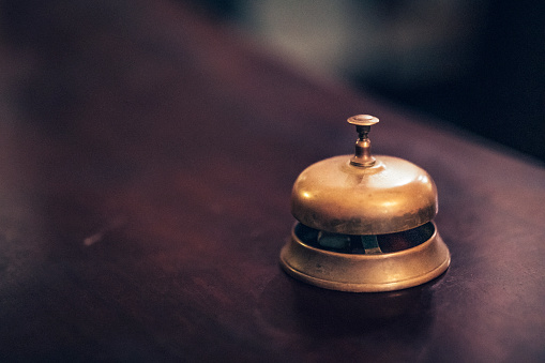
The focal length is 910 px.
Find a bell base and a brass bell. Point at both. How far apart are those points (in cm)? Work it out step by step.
Bell base: pixel (366, 267), depth ≈ 45.2 cm
Brass bell: pixel (364, 222), depth ≈ 44.5 cm
Offset in the image plane ≈ 2.3 cm
Depth offset = 45.2 - 44.5 = 0.7 cm
Total distance = √(offset in the image plane² + depth offset²) = √(2.3² + 0.7²) = 2.4 cm
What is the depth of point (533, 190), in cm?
57.8
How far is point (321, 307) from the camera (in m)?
0.44
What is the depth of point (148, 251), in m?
0.51
